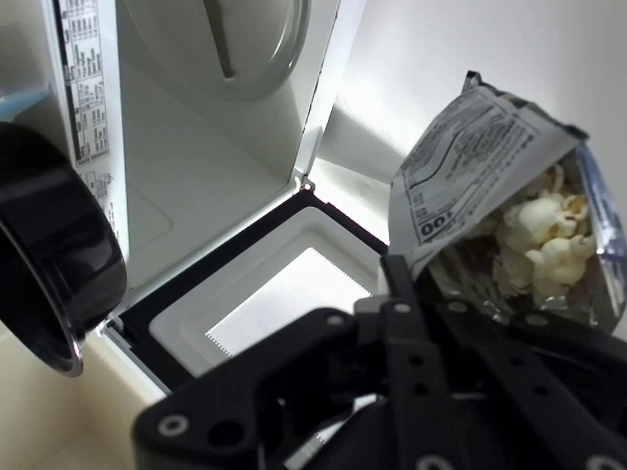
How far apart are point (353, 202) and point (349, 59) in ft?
0.53

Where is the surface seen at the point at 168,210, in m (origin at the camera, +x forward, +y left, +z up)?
(0.520, 0.157, 0.027)

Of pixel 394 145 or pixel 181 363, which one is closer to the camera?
pixel 181 363

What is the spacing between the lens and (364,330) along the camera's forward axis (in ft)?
0.41

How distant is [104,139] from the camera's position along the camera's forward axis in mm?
291

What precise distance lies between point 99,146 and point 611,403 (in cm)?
28.4

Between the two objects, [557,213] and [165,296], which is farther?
[165,296]

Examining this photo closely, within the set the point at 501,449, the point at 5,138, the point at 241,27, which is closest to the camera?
the point at 501,449

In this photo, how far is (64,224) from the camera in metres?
0.25

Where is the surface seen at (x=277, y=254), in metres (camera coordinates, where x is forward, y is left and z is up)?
(0.517, 0.038, -0.021)

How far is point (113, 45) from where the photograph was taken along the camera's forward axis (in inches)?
10.00

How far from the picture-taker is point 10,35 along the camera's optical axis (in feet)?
0.80

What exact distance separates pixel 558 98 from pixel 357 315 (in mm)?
340

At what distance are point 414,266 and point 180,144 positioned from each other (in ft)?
1.56

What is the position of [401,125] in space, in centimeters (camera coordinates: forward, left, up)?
(47.7, -8.7, 11.0)

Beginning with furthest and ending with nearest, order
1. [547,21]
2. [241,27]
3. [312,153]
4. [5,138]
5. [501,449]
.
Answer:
[312,153] > [241,27] > [547,21] > [5,138] > [501,449]

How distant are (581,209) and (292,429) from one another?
96 millimetres

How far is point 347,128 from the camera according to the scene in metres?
0.52

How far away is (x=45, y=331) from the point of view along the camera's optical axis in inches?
13.13

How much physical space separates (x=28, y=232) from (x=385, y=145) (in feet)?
1.16

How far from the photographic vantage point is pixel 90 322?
0.28 metres

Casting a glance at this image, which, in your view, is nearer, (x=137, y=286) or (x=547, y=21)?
(x=547, y=21)

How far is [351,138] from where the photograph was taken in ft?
1.71
